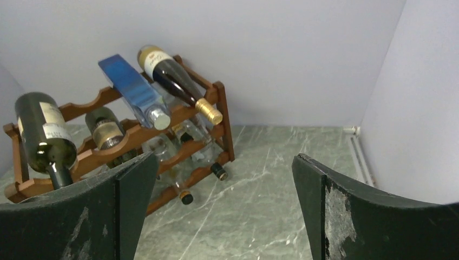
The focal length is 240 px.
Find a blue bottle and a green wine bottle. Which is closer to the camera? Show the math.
Blue bottle: at (142, 98), depth ≈ 45.5 cm
Green wine bottle: at (102, 123), depth ≈ 58.1 cm
Comparison: 45.5 < 58.1
Closer to the camera: blue bottle
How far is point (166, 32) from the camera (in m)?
0.644
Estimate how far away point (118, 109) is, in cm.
85.5
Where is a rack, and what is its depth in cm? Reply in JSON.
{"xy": [27, 187], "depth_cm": 38.1}
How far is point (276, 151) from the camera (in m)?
0.721
